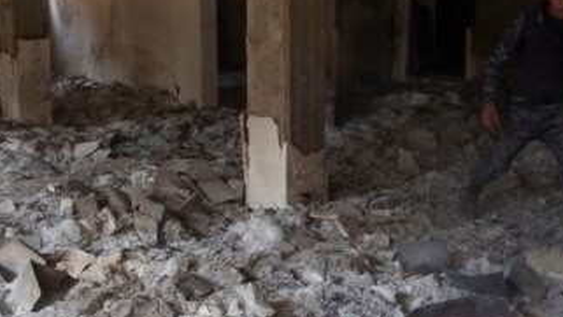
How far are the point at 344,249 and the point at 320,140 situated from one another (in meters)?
0.89

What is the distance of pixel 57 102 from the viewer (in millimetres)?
9175

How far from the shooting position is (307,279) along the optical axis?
13.3 ft

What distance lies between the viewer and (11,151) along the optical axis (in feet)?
21.5

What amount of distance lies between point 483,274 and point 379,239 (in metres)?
0.66

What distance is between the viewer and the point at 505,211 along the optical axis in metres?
5.16

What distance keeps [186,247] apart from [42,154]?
2.67m

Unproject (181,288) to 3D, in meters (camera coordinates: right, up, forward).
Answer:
(-0.54, -0.70, 3.84)

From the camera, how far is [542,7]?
432 cm

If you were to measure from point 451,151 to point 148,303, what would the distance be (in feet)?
12.3

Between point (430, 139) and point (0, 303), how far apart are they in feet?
14.0

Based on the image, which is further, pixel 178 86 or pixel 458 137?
pixel 178 86

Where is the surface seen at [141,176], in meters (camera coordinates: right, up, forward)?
(-1.15, -0.14, 5.77)

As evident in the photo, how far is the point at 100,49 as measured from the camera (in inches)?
406

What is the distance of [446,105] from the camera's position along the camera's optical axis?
26.9 ft

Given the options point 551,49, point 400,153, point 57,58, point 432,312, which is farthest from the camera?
point 57,58

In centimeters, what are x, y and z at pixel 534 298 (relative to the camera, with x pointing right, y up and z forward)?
(130, -72, 390)

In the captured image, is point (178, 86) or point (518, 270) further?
point (178, 86)

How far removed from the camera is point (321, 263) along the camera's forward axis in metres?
4.20

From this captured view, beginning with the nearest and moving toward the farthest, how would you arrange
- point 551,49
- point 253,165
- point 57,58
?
point 551,49, point 253,165, point 57,58

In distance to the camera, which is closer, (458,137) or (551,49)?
(551,49)

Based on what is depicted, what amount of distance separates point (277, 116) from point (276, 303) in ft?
4.88

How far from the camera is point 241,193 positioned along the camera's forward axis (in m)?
5.26
